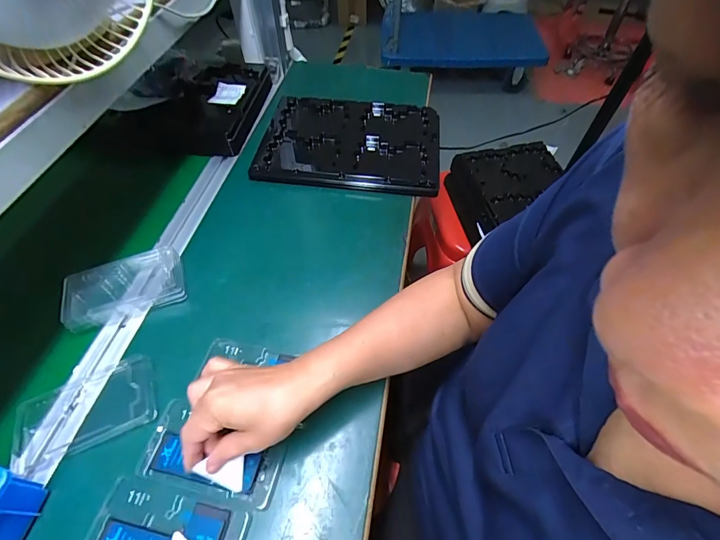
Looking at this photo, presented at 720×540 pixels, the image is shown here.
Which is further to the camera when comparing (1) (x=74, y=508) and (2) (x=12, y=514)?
(1) (x=74, y=508)

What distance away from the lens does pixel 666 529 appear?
153 millimetres

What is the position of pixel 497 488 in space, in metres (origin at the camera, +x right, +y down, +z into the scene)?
(0.091, 0.145, 0.254)

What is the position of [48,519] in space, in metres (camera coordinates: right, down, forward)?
(-0.273, 0.219, 0.335)

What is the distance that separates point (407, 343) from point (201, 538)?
0.807ft

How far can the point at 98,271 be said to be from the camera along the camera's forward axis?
461 millimetres

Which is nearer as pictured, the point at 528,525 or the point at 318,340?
the point at 528,525

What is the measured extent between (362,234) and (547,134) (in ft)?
2.41

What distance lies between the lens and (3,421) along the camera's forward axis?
0.70m

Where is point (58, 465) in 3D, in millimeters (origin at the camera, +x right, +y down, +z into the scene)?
(-282, 182, 357)

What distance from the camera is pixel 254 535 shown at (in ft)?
1.09

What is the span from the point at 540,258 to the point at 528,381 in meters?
0.09

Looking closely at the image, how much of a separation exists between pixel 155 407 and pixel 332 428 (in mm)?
183

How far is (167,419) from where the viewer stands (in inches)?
14.98

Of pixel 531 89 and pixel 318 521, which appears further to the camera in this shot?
pixel 531 89

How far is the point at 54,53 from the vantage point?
0.34m

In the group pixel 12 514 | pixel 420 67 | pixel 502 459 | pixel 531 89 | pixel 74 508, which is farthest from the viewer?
pixel 531 89

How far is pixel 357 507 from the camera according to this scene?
1.143 ft

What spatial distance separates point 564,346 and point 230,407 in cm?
24.8

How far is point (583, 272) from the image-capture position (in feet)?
0.76

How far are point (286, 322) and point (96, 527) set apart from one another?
9.69 inches

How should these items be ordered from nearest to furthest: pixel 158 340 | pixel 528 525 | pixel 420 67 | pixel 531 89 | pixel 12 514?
pixel 528 525
pixel 12 514
pixel 158 340
pixel 420 67
pixel 531 89

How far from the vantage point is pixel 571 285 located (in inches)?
9.32
